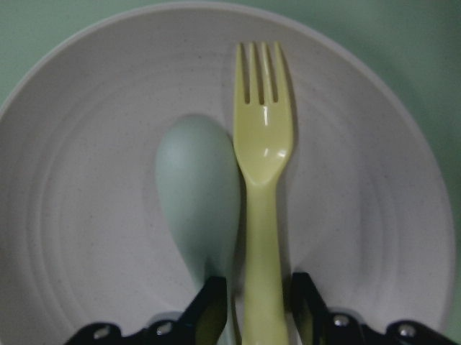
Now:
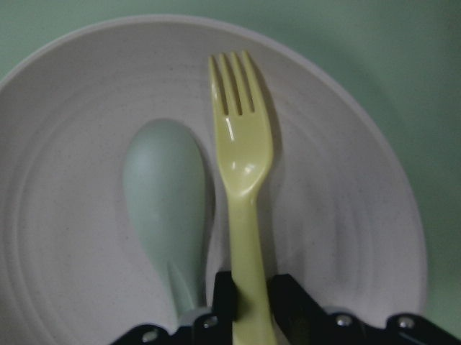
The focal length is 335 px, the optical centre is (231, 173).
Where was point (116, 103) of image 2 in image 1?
[143, 91]
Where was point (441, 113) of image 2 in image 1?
out of view
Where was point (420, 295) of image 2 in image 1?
[448, 277]
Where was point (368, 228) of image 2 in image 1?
[393, 213]
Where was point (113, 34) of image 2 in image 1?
[146, 21]
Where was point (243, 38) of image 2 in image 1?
[275, 25]
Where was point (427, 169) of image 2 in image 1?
[449, 157]
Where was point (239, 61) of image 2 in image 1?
[269, 48]
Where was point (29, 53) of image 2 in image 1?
[57, 43]
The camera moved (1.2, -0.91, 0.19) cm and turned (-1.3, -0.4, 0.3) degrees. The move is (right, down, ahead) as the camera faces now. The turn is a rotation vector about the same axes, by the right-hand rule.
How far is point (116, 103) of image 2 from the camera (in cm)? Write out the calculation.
In image 1: (143, 91)
Lens distortion: small
Without the rotation = (143, 91) rotated by (1.3, 0.4, -0.3) degrees = (145, 84)
Shift in x = 145 - 116 = 29 px
Pixels from centre = 145 - 231 = -86 px
Depth = (focal length * move right - pixels from centre * move ahead) / shift = (335 * 1.2 - (-86) * 0.19) / 29 = (402 - (-16.34)) / 29 = 418.34 / 29 = 14.4 cm
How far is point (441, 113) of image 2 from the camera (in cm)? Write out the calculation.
In image 1: out of view, so can't triangulate
Estimated depth ≈ 13.4 cm
